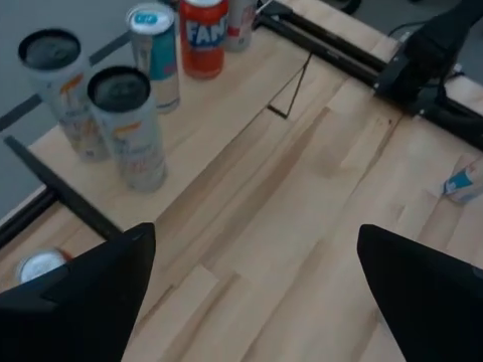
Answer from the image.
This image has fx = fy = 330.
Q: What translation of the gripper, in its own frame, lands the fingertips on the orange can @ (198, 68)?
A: It's 5.8 centimetres left, 5.1 centimetres up and 40.6 centimetres forward in the gripper's frame.
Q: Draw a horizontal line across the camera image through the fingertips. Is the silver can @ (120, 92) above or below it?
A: The silver can @ (120, 92) appears above the fingertips in the camera image.
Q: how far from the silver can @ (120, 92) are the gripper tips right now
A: About 22.3 centimetres from the silver can @ (120, 92).
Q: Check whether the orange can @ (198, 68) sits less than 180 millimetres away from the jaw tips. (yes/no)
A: no
